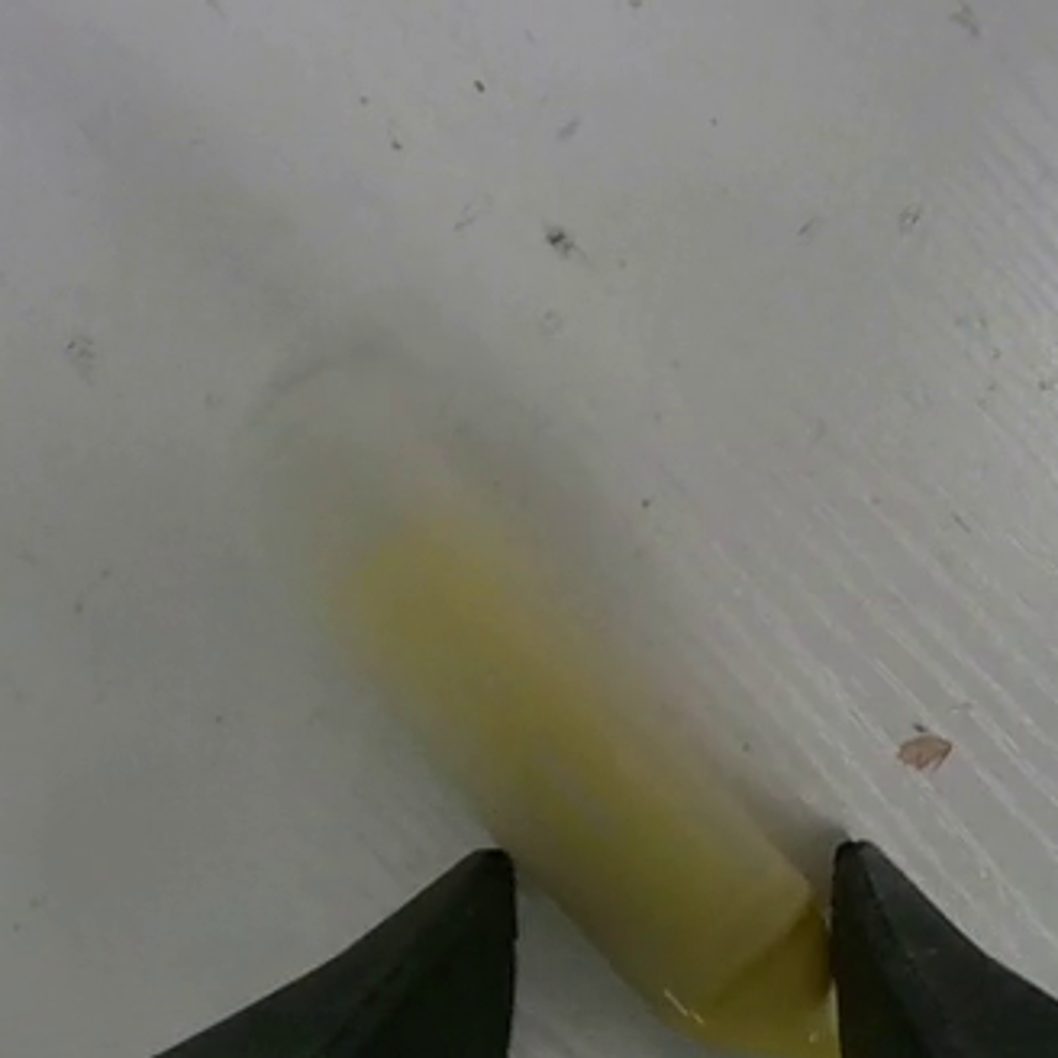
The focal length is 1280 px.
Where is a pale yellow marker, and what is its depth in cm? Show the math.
Pixel: (608, 811)
Endpoints: (476, 809), (639, 682)
Span in pixels = sqrt((639 - 476)**2 + (809 - 682)**2) = 207 px
Actual span ~ 2.5 cm
Distance = focal length * actual span / span in pixels = 1280 * 2.5 / 207 = 15.5 cm
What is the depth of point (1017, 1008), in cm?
9.5
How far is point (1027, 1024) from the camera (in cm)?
9.1
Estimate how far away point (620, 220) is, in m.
0.139
